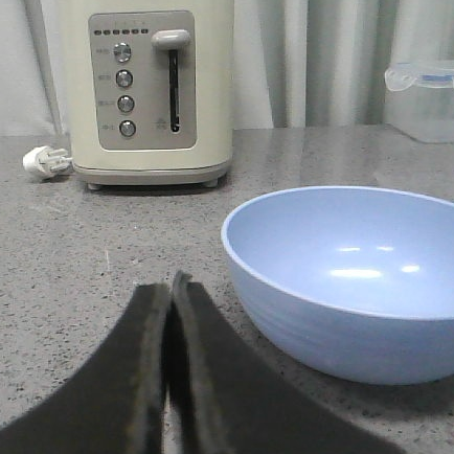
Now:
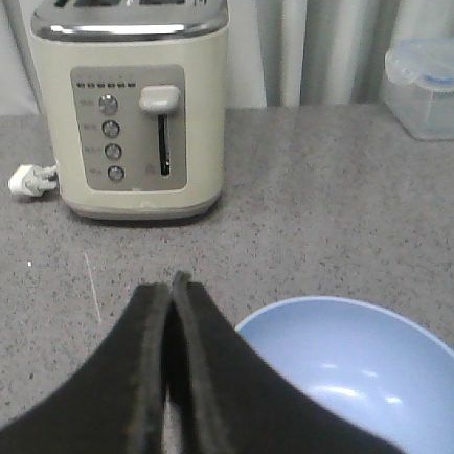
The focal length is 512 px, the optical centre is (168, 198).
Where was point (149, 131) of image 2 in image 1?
[160, 80]
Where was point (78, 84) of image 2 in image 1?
[95, 31]
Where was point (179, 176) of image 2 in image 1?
[188, 132]
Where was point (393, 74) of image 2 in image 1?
[394, 85]
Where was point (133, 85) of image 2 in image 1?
[146, 31]
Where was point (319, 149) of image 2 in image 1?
[327, 149]
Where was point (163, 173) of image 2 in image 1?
[173, 128]
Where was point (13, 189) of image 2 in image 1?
[26, 166]
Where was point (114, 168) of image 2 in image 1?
[126, 123]
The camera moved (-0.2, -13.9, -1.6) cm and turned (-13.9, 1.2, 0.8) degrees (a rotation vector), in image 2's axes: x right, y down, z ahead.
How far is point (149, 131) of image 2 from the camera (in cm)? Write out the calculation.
Same point in image 1: (160, 80)
Lens distortion: small
Without the rotation = (160, 80) rotated by (13.9, -1.2, -0.8) degrees = (145, -61)
Shift in y = -61 - 131 = -192 px
Pixels from centre = -61 - 198 = -259 px
Depth = (focal length × move down - pixels from centre × move ahead) / shift = (512 × (-13.9) - (-259) × (-1.6)) / (-192) = (-7116.8 - 414.4) / (-192) = -7531.2 / (-192) = 39.2 cm
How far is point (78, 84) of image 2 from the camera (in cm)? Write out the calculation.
Same point in image 1: (95, 31)
Lens distortion: small
Without the rotation = (95, 31) rotated by (13.9, -1.2, -0.8) degrees = (71, -121)
Shift in y = -121 - 84 = -205 px
Pixels from centre = -121 - 198 = -319 px
Depth = (focal length × move down - pixels from centre × move ahead) / shift = (512 × (-13.9) - (-319) × (-1.6)) / (-205) = (-7116.8 - 510.4) / (-205) = -7627.2 / (-205) = 37.2 cm
